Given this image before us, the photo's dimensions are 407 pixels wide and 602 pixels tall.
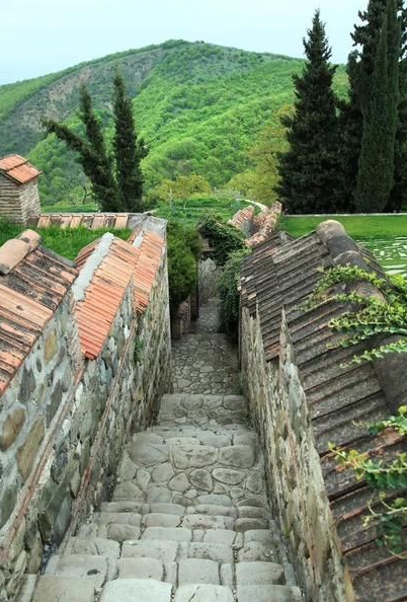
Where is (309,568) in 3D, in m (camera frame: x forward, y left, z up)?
(2.45, -0.54, -1.35)

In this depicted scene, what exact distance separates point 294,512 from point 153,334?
4732 millimetres

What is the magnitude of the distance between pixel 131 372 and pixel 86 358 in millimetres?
1835

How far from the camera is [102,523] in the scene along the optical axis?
144 inches

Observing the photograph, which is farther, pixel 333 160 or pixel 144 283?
pixel 333 160

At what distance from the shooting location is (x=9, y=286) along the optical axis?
267 centimetres

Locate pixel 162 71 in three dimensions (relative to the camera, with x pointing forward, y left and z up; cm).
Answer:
(6190, 525, 2935)

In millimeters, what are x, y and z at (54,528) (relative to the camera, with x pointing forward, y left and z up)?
(2978, 918, -1398)

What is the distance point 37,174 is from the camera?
424 inches

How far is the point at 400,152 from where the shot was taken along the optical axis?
19364 millimetres

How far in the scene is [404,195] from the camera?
20.0 metres

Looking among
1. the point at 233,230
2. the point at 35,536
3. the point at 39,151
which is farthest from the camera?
the point at 39,151

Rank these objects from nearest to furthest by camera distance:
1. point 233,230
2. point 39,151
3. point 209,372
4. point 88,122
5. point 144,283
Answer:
point 144,283, point 209,372, point 233,230, point 88,122, point 39,151

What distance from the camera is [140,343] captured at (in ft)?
19.5

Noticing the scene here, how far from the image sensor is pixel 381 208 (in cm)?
1930

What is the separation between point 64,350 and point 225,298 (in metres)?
9.67

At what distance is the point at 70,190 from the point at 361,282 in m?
42.0

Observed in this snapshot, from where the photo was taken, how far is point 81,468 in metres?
3.51

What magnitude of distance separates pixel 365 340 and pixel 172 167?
3993 centimetres

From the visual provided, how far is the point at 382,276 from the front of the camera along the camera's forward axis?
3629mm

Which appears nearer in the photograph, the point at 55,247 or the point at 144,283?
the point at 144,283

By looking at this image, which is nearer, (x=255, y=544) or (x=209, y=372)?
(x=255, y=544)

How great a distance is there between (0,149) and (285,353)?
5550cm
